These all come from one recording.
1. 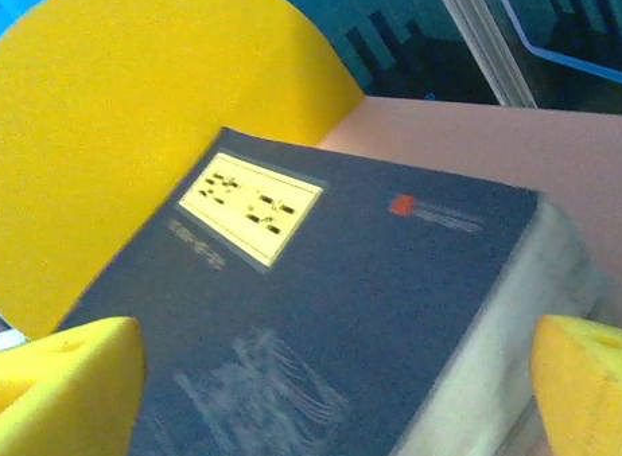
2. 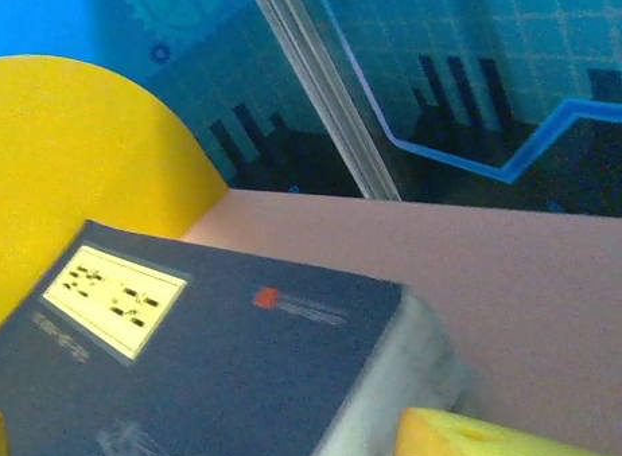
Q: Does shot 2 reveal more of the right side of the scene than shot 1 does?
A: yes
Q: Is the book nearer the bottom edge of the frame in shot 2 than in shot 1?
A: yes
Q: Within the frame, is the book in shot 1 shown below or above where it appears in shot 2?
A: above
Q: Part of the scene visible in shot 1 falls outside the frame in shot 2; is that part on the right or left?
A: left
